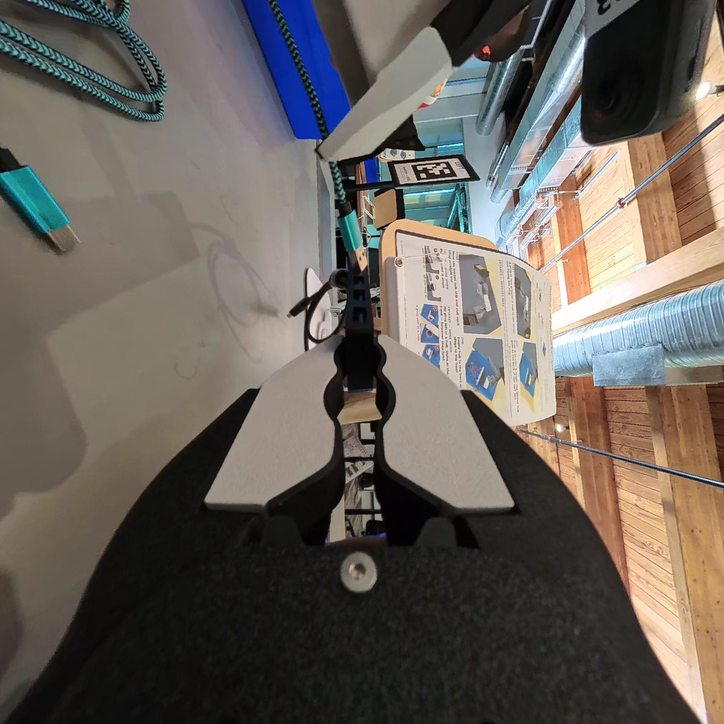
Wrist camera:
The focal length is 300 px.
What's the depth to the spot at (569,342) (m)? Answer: Looks like 3.01 m.
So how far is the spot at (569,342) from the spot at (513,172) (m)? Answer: ~3.15 m
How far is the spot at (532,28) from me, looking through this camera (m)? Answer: Approximately 3.82 m.
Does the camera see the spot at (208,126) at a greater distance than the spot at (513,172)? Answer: no
